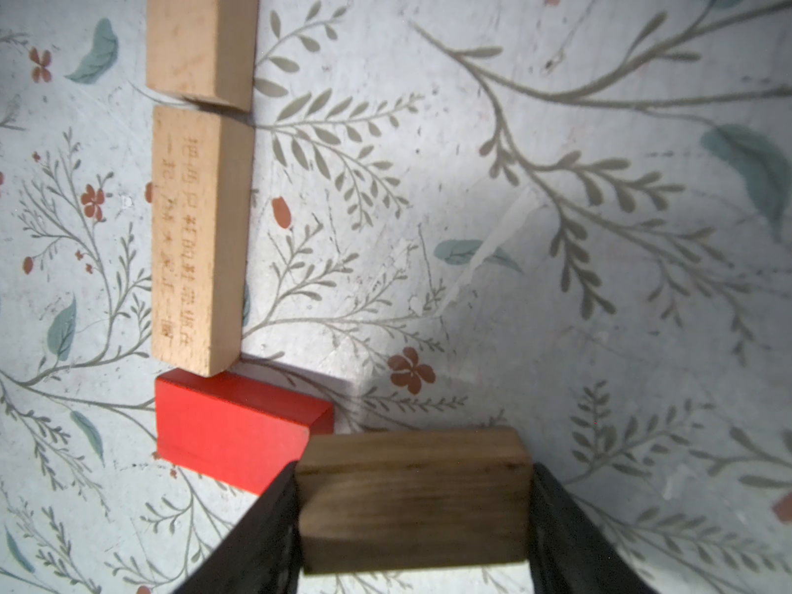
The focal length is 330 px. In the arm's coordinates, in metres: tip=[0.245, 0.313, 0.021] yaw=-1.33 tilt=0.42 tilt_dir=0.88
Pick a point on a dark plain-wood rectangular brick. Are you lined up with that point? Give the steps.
Dark plain-wood rectangular brick: pixel (415, 500)
Where the gripper would land: (422, 481)
Error right in the image ≈ 0.003 m
Error up in the image ≈ 0.007 m, ignoring height (the point only appears below the landing spot because of the viewpoint)
Image right, in the arm's axes = (cos(yaw), sin(yaw)) = (cos(-1.33), sin(-1.33)) = (0.238, -0.971)
Image up, in the arm's axes = (-sin(yaw), cos(yaw)) = (0.971, 0.238)
Move = error right × image right + error up × image up = 0.003 × (0.238, -0.971) + 0.007 × (0.971, 0.238) = (0.008, -0.001) m
Target = tip + move = (0.245, 0.313) + (0.008, -0.001) = (0.253, 0.312) m
Distance to move = √(0.008² + (-0.001)²) = 0.008 m
Lined up (within 0.02 m)? 0.008 < 0.02, so yes
